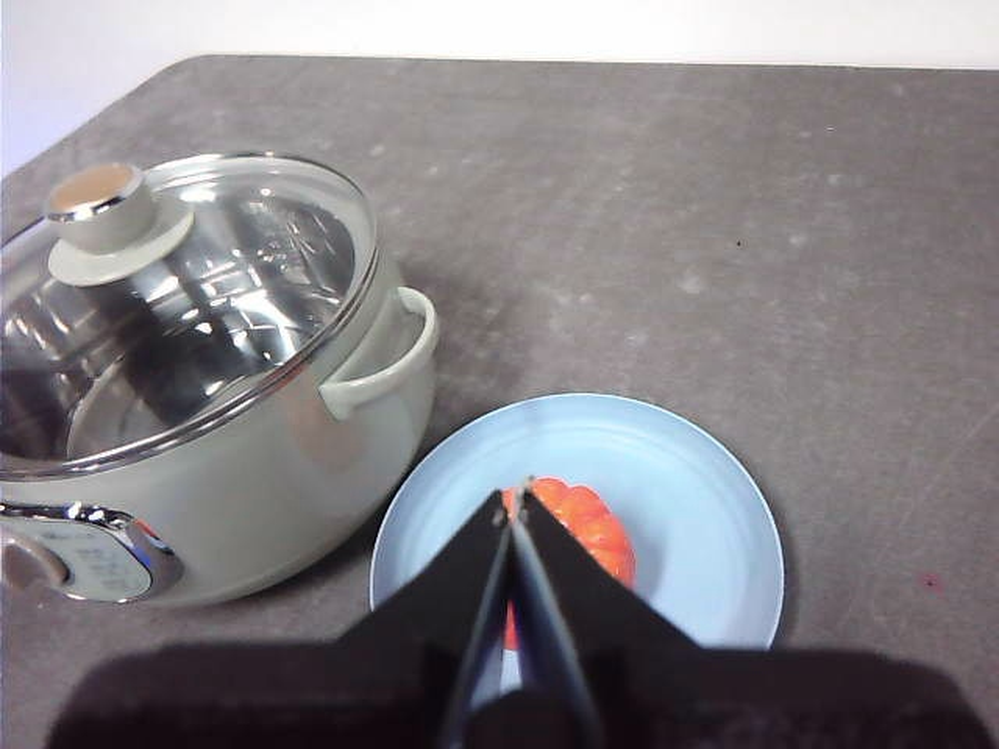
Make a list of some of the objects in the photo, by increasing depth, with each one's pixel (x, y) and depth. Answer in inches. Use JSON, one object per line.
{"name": "light blue plate", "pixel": [706, 540], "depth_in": 14.2}
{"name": "white electric cooking pot", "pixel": [214, 370], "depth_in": 17.8}

